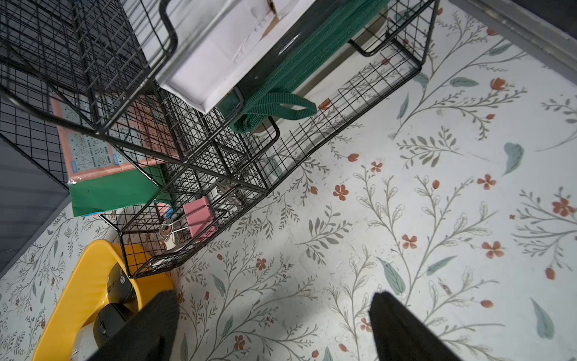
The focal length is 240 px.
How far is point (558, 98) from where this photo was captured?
0.218 m

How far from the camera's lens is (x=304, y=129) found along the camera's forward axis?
305 millimetres

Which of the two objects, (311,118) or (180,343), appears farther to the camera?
(180,343)

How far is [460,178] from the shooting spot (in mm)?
237

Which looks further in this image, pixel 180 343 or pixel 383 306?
pixel 180 343

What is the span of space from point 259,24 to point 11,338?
2.662ft

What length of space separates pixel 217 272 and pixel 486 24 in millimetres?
410

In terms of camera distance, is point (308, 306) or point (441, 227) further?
point (308, 306)

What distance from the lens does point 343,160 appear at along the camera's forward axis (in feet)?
0.926

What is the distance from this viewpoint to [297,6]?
0.495 feet

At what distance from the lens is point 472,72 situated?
0.803ft

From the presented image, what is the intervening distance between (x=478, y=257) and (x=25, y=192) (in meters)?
0.735

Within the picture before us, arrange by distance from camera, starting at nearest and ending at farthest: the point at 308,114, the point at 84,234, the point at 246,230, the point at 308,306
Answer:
1. the point at 308,114
2. the point at 308,306
3. the point at 246,230
4. the point at 84,234

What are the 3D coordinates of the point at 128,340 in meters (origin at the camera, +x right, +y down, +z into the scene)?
(-0.044, 0.041, 0.065)

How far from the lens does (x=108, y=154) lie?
31.4cm

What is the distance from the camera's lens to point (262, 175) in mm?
314

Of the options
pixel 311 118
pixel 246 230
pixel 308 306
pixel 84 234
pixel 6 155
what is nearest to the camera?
pixel 308 306

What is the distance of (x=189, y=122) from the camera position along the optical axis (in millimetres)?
392

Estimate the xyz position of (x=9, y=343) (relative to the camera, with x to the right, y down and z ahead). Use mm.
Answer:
(-614, 335, 506)

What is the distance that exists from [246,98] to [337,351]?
0.825 ft

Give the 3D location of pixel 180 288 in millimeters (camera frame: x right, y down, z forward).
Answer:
(-159, 146, 347)

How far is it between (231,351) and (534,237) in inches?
12.89

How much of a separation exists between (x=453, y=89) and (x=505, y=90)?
0.040 m
